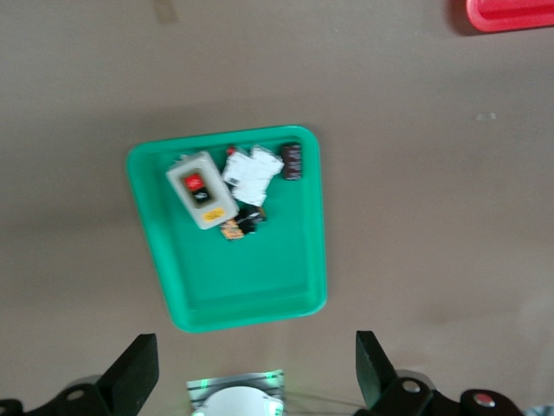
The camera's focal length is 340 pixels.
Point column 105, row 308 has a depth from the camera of 57.0 cm.
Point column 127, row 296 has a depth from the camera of 56.4 cm.
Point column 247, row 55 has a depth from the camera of 43.1 cm.
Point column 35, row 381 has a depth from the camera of 61.9 cm.
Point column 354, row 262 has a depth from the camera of 58.8 cm.
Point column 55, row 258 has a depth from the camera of 52.0 cm.
